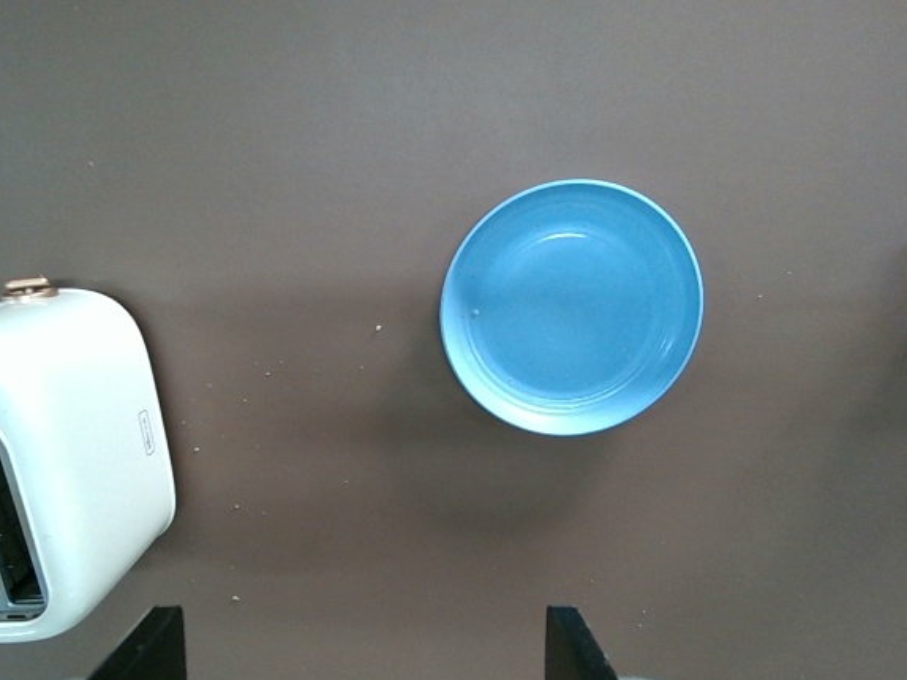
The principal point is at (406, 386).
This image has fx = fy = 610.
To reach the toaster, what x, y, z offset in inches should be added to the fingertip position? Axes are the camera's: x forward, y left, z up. 8.1, 8.7, 2.4
